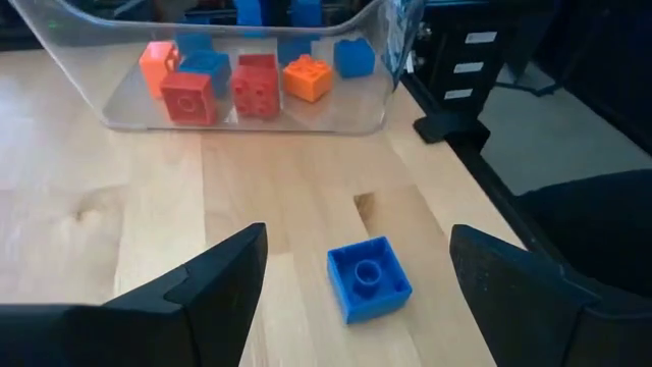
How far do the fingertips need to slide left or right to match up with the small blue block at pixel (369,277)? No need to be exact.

Right 10 millimeters

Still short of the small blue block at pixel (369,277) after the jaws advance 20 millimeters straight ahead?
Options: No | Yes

Yes

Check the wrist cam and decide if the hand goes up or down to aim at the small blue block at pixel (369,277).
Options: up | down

down

